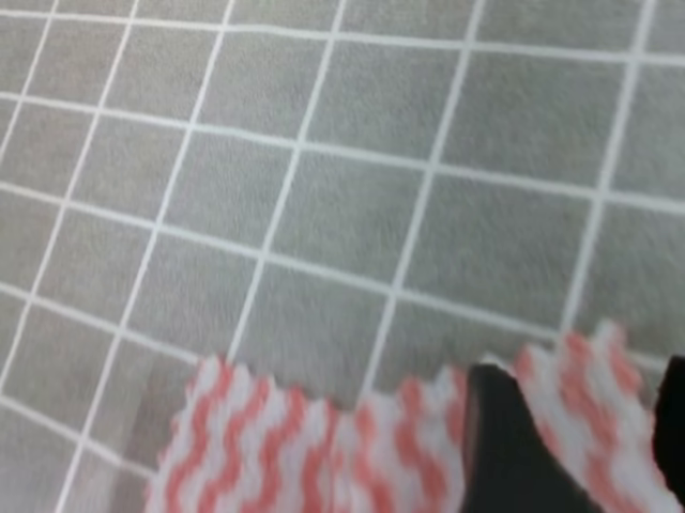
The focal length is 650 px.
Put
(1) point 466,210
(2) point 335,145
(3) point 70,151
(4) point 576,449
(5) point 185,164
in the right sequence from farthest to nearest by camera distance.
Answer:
1. (3) point 70,151
2. (5) point 185,164
3. (2) point 335,145
4. (1) point 466,210
5. (4) point 576,449

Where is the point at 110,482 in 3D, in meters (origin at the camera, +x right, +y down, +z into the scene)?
(-0.073, 0.068, 0.216)

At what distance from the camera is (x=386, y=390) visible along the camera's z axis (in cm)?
18.4

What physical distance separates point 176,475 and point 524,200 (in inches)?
5.29

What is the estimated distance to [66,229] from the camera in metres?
0.250

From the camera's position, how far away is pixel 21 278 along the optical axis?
10.03 inches

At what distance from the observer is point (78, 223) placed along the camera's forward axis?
24.8cm

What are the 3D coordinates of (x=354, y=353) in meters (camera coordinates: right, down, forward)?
(0.007, 0.023, 0.190)

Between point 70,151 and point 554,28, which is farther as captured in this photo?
point 70,151

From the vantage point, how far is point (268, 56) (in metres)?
0.227

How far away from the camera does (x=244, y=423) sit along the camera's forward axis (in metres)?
0.200

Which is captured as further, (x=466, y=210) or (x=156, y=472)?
(x=156, y=472)

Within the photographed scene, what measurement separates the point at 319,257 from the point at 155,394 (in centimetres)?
7.2

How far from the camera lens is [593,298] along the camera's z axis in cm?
16.7

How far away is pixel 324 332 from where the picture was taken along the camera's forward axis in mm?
196

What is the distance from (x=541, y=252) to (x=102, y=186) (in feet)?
0.532

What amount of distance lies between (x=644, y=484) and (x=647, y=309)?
0.137ft

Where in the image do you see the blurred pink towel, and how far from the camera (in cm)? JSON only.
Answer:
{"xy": [322, 461], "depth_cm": 18.7}
